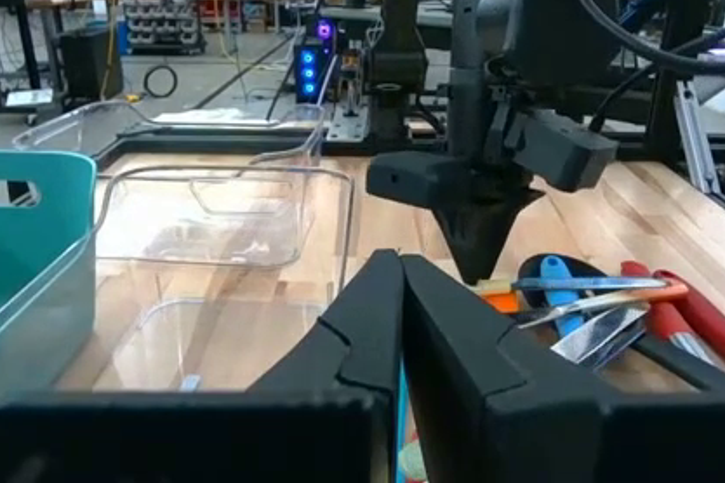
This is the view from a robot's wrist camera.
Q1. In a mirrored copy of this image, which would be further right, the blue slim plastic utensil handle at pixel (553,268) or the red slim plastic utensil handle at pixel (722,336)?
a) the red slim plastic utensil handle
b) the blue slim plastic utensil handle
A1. b) the blue slim plastic utensil handle

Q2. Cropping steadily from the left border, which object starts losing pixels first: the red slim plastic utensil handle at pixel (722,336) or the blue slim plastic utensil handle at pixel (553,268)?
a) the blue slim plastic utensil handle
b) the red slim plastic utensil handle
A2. a) the blue slim plastic utensil handle

